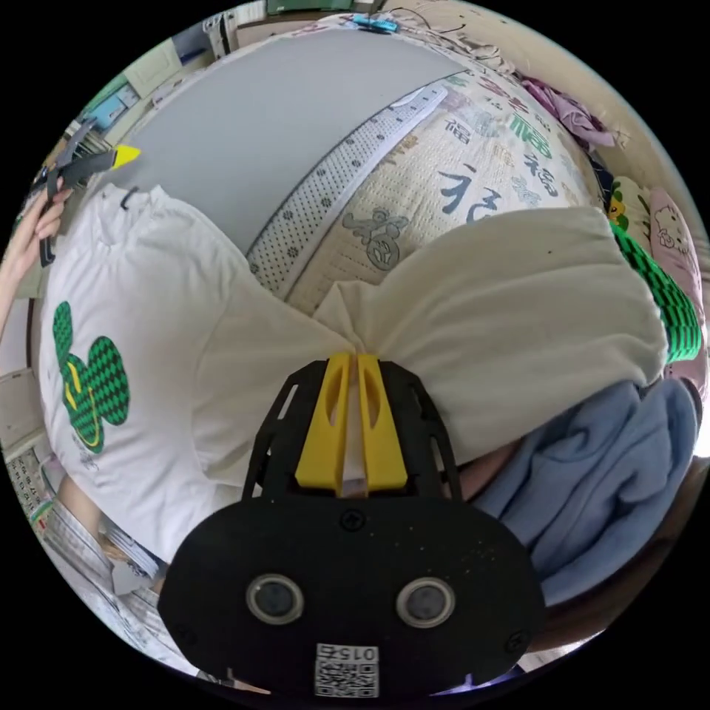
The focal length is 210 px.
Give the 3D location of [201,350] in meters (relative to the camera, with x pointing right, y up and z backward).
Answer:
(-0.145, 0.007, -0.168)

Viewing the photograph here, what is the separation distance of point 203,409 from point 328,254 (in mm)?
194

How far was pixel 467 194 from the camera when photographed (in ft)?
0.628

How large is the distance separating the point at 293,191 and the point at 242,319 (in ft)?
0.454

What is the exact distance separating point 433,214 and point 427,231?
2.7 centimetres

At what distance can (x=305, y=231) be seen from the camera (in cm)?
17.4

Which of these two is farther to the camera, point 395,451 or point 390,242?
point 390,242

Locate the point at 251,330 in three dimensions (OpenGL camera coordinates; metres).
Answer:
(-0.089, 0.023, -0.169)

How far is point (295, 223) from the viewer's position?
0.171 metres

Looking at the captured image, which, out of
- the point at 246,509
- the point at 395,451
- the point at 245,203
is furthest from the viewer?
the point at 245,203

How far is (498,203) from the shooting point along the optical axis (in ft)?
0.651

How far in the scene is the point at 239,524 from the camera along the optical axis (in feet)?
0.131

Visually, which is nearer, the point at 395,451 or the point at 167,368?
the point at 395,451

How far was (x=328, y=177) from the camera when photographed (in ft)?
0.550

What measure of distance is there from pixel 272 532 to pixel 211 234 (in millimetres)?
235

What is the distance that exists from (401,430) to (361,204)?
210 mm

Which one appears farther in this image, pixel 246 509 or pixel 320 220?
pixel 320 220

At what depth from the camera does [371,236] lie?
184 millimetres

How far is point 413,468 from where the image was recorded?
0.199 feet

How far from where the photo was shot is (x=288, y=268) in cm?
17.7

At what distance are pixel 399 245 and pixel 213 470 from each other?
30.4 cm

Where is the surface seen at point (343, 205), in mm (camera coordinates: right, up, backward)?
(-9, 151, -175)

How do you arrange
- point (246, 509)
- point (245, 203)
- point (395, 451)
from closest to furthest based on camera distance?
1. point (246, 509)
2. point (395, 451)
3. point (245, 203)
